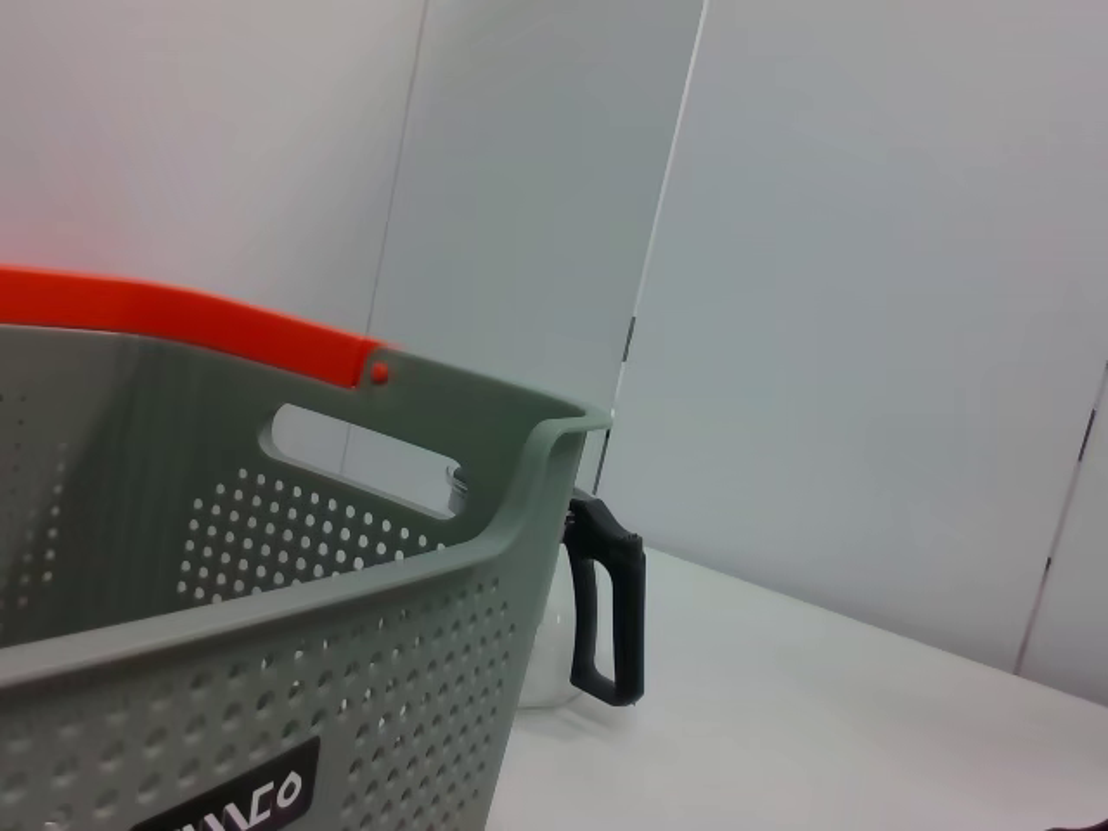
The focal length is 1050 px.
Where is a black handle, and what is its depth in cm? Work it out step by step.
Pixel: (598, 537)
Opposite edges: (605, 506), (605, 702)
Size in the image = 702 - 506 = 196 px
Physical size ≈ 10.4 cm
Distance from the camera = focal length × physical size / size in the image = 1050 × 10.4 / 196 = 55.7 cm
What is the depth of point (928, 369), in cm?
85.6
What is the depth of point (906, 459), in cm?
87.0
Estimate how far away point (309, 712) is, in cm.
26.2
